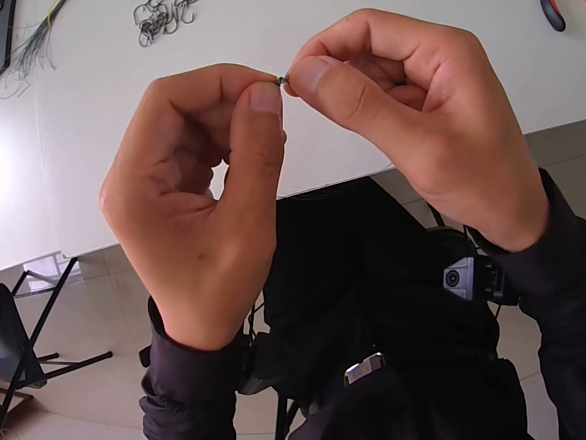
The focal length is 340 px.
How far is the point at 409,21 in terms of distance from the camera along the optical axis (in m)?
0.11

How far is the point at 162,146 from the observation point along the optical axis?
11.2 centimetres

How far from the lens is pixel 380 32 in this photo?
0.391 feet

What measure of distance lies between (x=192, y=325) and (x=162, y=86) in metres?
0.10

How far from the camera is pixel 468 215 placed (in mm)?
130

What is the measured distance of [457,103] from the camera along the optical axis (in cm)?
11.6

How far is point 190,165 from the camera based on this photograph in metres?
0.15

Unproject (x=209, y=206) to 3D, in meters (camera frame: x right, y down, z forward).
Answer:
(-0.033, -0.005, 0.132)

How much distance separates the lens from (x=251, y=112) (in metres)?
0.12

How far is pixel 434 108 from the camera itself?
124 millimetres

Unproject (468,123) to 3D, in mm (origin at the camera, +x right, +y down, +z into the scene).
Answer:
(67, -36, 114)

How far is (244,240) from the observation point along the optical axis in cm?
12.6

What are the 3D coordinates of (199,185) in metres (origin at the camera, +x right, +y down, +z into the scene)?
(-0.042, -0.015, 0.149)
